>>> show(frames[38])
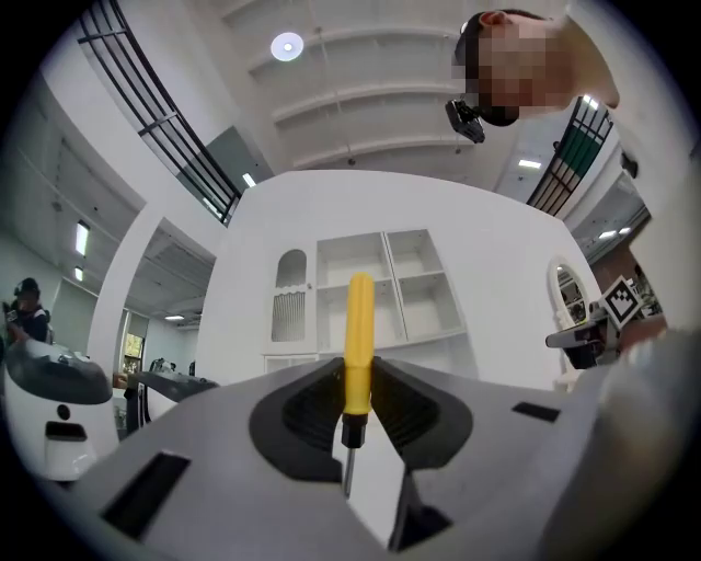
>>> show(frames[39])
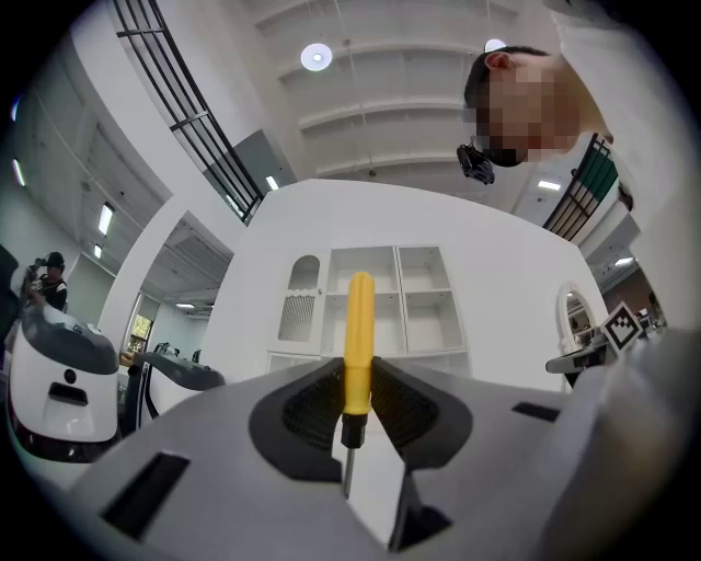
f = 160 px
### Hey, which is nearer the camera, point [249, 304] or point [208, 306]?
Point [249, 304], I think.

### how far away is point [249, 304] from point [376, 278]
I get 1.11 metres.

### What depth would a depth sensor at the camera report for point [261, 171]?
Roughly 3.31 metres.

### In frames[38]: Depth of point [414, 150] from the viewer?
I'd estimate 3.84 metres.

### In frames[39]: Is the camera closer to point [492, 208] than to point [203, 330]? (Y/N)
Y

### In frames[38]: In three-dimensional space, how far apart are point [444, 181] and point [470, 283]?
Around 1.16 metres, point to point.

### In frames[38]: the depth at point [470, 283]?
About 0.97 metres from the camera.

